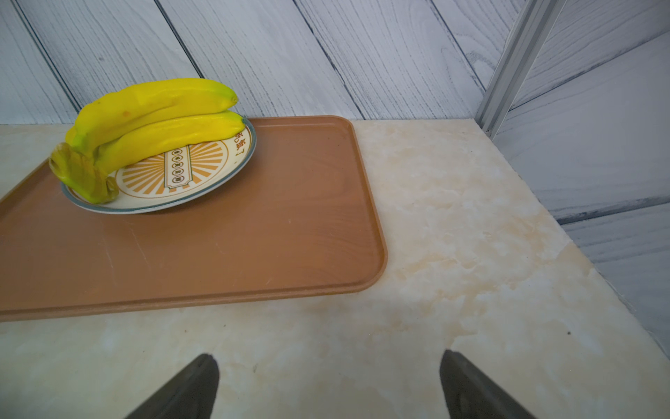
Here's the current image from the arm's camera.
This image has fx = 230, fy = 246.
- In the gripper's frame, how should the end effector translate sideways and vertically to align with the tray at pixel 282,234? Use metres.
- 0.047 m left, then 0.023 m down
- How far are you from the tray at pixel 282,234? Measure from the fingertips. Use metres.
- about 0.143 m
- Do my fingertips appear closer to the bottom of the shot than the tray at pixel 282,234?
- yes
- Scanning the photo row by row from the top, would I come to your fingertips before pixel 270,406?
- yes
